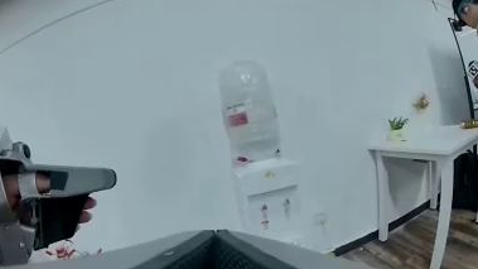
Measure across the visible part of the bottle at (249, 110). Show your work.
Physical span ≈ 26.0 cm
Edges: (223, 116), (274, 106)
Span in pixels = √((274 − 223)² + (116 − 106)²) = 52 px
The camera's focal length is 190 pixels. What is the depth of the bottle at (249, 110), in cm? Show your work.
Depth = focal length × physical span ÷ span in pixels = 190 × 26.0 ÷ 52 = 95.0 cm
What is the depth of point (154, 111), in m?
1.115
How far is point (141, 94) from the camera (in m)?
1.114
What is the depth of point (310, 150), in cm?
115.9
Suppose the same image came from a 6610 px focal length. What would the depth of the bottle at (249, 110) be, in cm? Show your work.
Depth = focal length × physical span ÷ span in pixels = 6610 × 26.0 ÷ 52 = 3305.0 cm
